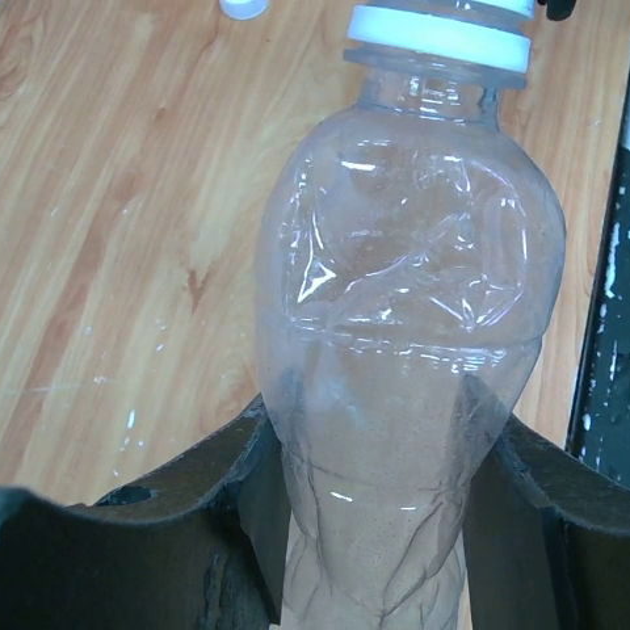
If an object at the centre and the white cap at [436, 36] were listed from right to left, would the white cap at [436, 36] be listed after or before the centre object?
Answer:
before
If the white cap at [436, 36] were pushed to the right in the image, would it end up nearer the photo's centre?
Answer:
no
